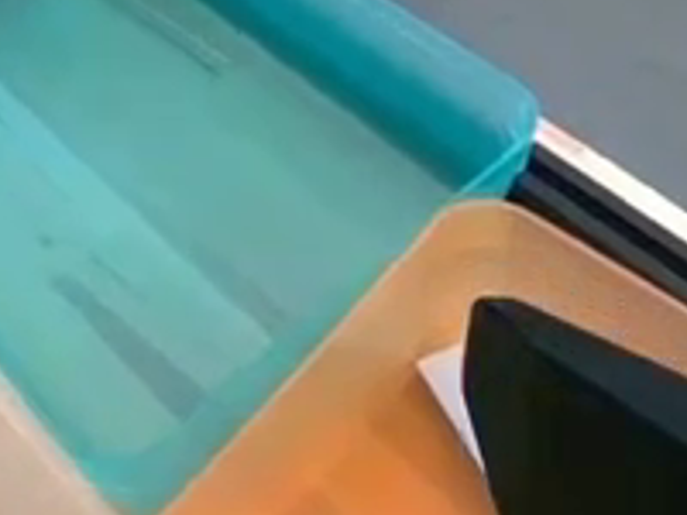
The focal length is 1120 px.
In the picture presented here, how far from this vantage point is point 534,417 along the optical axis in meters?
0.100

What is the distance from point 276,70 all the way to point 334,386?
0.540ft

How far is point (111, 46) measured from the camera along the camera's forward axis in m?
0.471

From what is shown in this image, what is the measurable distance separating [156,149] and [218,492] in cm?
16.9

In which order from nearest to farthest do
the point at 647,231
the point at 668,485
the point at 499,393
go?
the point at 668,485, the point at 499,393, the point at 647,231

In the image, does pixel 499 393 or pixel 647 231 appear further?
pixel 647 231

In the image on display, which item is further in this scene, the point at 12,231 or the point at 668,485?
the point at 12,231

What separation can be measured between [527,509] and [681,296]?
303 mm

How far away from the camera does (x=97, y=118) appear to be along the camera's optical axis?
45.1 centimetres

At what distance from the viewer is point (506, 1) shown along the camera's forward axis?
1630mm

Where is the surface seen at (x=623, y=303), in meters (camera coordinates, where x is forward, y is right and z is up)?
(0.349, 0.078, -0.012)

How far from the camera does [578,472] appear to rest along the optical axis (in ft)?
0.310

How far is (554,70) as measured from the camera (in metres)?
1.561

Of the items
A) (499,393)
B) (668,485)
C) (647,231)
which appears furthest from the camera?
(647,231)

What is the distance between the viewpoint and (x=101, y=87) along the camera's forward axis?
1.509 ft

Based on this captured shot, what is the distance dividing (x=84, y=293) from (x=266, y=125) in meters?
0.101

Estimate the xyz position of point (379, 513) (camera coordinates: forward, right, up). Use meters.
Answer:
(0.367, 0.009, -0.079)

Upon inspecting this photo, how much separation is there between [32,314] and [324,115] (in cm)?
14.0

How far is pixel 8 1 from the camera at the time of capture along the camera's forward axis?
483 mm

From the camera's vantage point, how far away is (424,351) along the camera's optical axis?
1.271 feet

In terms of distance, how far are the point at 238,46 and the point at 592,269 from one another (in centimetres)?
19.1

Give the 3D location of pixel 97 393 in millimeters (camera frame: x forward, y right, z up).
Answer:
(387, -86, -48)
